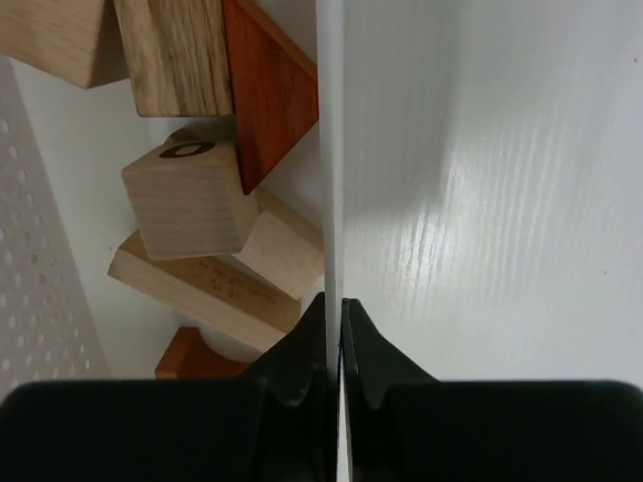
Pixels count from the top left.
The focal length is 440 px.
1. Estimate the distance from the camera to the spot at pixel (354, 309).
Roughly 4.9 inches.
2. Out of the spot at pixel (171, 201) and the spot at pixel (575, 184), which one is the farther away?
The spot at pixel (575, 184).
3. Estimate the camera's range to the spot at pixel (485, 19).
Roughly 5.4 inches.
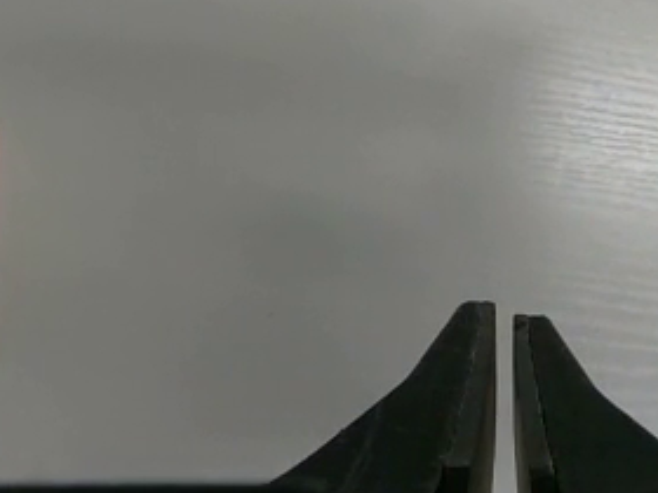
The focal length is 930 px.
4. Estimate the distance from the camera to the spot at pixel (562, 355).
Roughly 4.6 inches.
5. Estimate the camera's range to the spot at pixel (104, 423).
Roughly 12.1 inches.
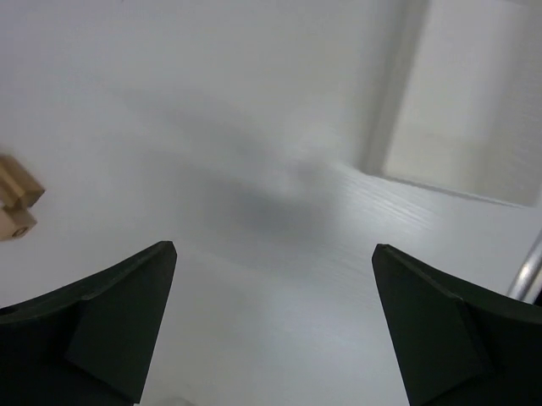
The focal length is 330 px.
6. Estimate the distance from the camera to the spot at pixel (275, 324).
Roughly 15.0 inches.
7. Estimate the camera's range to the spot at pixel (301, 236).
Roughly 14.5 inches.
